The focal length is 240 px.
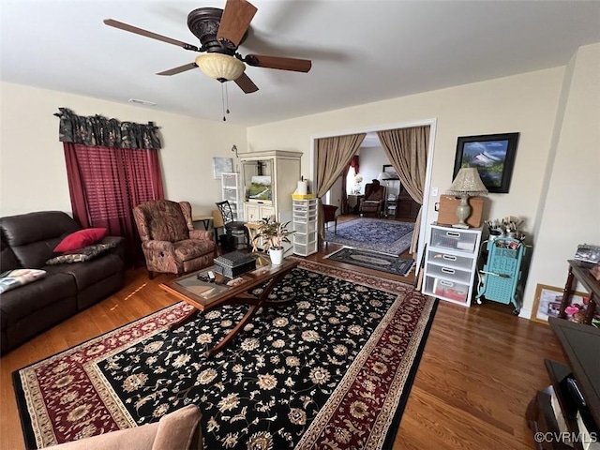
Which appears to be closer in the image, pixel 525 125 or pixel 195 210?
pixel 525 125

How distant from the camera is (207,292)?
1.85 metres

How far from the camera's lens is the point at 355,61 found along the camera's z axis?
218cm

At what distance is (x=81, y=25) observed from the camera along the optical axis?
5.39 ft

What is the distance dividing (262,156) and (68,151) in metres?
2.54

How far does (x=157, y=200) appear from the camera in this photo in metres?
3.72

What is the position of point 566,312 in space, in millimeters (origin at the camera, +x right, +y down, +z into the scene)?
(2310, 759, 2061)

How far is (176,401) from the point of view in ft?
4.96

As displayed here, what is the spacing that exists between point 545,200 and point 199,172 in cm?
477

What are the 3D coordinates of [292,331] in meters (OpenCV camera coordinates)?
(-0.07, 0.97, 2.16)

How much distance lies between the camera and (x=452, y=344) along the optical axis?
2016mm

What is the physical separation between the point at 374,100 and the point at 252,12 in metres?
2.57

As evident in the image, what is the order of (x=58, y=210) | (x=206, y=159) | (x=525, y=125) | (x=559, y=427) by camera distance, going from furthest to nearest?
(x=206, y=159) > (x=58, y=210) > (x=525, y=125) > (x=559, y=427)

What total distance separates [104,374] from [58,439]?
1.42 ft

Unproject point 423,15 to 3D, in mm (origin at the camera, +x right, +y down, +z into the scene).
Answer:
(808, -1373, 1560)

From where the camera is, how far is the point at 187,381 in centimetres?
166

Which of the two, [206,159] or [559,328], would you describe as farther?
[206,159]

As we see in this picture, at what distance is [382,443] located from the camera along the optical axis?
128cm

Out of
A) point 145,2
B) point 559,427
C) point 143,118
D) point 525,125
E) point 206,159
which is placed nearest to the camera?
point 559,427

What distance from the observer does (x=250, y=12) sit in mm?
1255

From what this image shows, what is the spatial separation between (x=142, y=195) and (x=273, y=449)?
3782mm

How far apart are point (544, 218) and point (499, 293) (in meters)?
0.86
